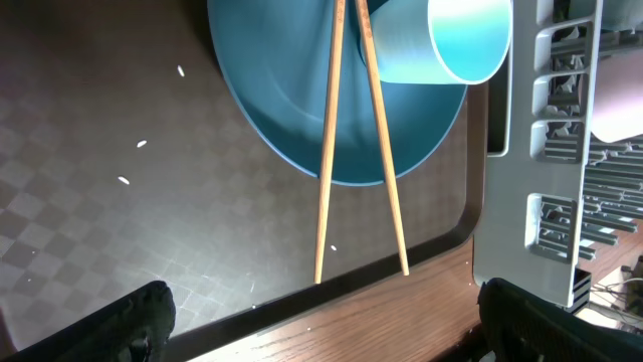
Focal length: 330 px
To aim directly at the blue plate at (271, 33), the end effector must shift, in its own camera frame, up.
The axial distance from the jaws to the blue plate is 17 cm.
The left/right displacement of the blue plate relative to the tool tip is 4 cm left.
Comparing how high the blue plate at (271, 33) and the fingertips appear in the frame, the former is higher.
